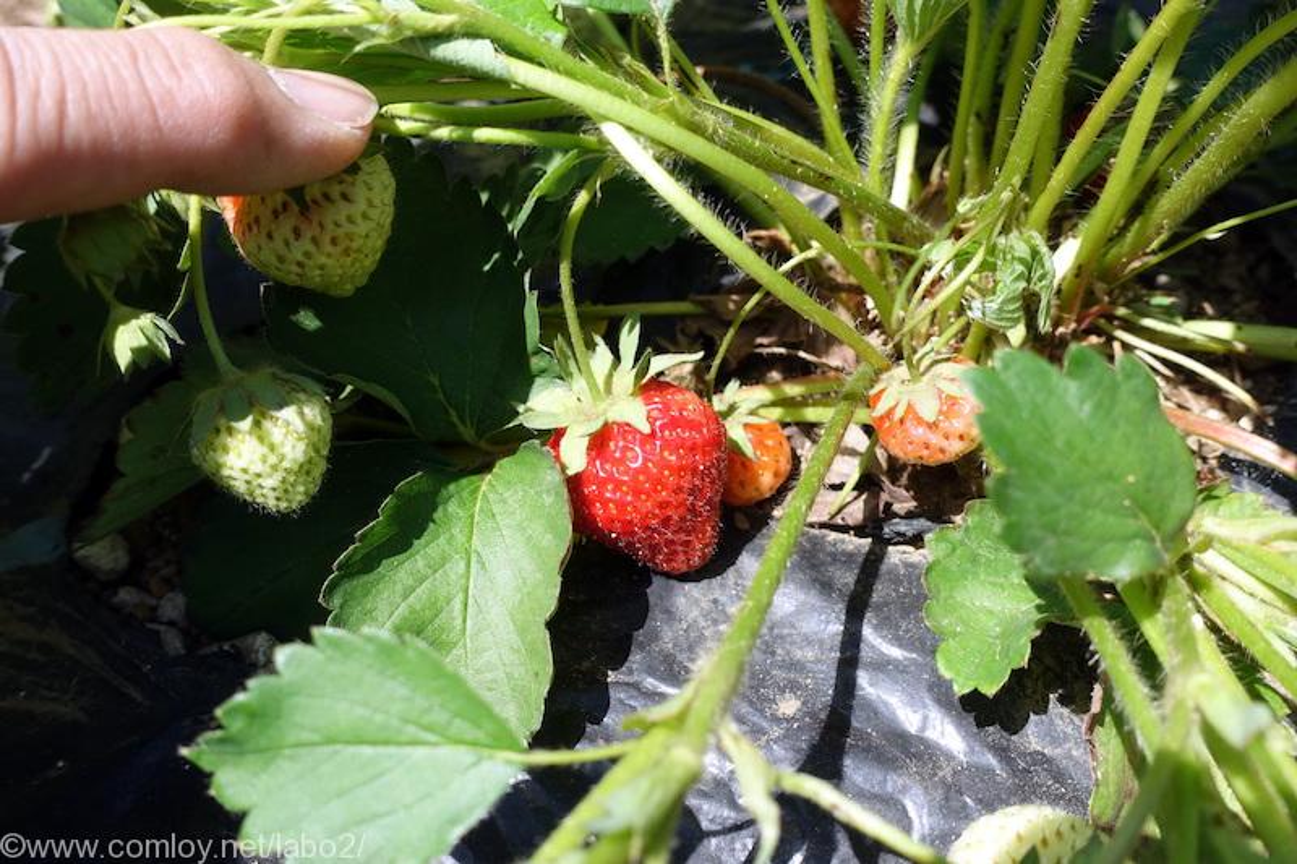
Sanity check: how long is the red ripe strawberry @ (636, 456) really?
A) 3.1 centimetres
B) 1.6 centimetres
A
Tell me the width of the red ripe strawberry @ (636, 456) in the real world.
2.0 centimetres
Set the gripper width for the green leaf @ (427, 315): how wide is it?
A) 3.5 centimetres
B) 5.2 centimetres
A
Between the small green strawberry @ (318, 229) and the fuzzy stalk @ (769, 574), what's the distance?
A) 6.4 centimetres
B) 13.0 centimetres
A
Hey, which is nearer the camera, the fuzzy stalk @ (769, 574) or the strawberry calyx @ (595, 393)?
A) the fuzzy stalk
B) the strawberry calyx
A
